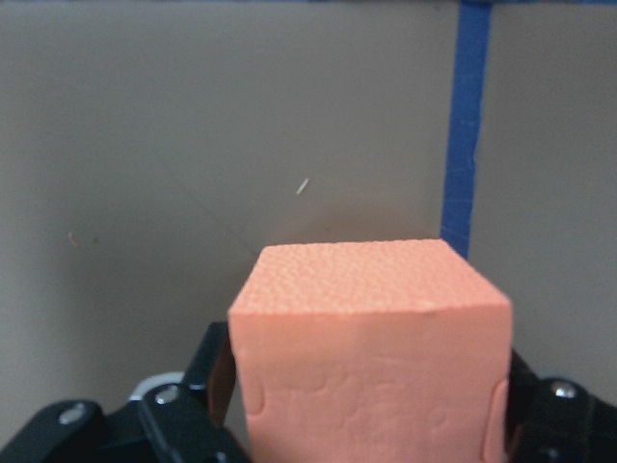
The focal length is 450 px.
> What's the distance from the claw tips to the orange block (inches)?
2.6 inches
